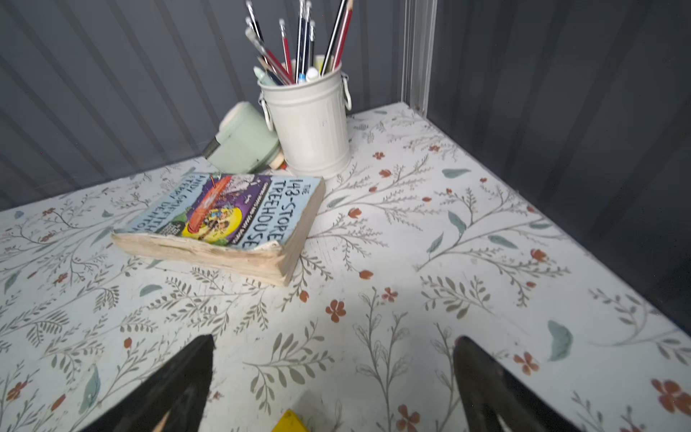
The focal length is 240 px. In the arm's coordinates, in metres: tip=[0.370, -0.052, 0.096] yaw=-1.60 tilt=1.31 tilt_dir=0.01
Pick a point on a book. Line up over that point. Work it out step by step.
Book: at (234, 222)
Where the gripper would land: (355, 407)
Gap right in the image ≈ -0.111 m
Gap up in the image ≈ 0.137 m
Image right, in the arm's axes = (cos(yaw), sin(yaw)) = (cos(-1.60), sin(-1.60)) = (-0.029, -1.000)
Image up, in the arm's axes = (-sin(yaw), cos(yaw)) = (1.000, -0.029)
Move = gap right × image right + gap up × image up = -0.111 × (-0.029, -1.000) + 0.137 × (1.000, -0.029) = (0.140, 0.107) m
New position = tip + move = (0.370, -0.052) + (0.140, 0.107) = (0.510, 0.055) m
Length of the move = √(0.140² + 0.107²) = 0.176 m
Lined up already (within 0.02 m)? 0.176 ≥ 0.02, so no
